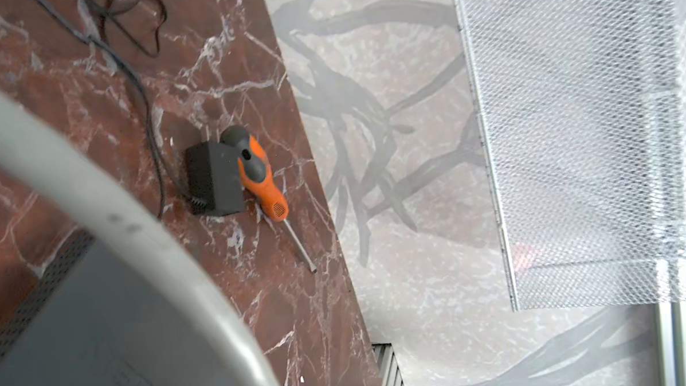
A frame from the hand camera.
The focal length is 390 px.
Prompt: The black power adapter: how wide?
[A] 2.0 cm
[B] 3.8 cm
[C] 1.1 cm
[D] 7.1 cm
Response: B

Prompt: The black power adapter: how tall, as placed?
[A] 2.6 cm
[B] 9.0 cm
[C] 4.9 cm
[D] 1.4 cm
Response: A

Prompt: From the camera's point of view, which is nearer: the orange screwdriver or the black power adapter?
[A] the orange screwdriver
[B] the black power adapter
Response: B

